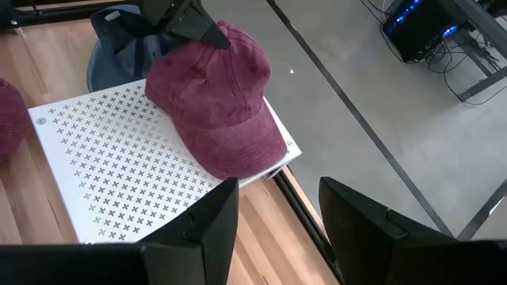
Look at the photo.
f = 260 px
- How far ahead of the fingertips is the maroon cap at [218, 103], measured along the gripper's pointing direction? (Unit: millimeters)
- about 245 mm
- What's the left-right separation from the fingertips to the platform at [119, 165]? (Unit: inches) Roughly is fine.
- left 8 in
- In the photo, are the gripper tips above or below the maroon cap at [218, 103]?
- below
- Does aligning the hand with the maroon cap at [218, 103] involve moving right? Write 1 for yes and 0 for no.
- 0
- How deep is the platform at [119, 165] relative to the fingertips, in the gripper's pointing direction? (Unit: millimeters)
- about 202 mm
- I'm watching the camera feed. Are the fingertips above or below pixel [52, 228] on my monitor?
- above
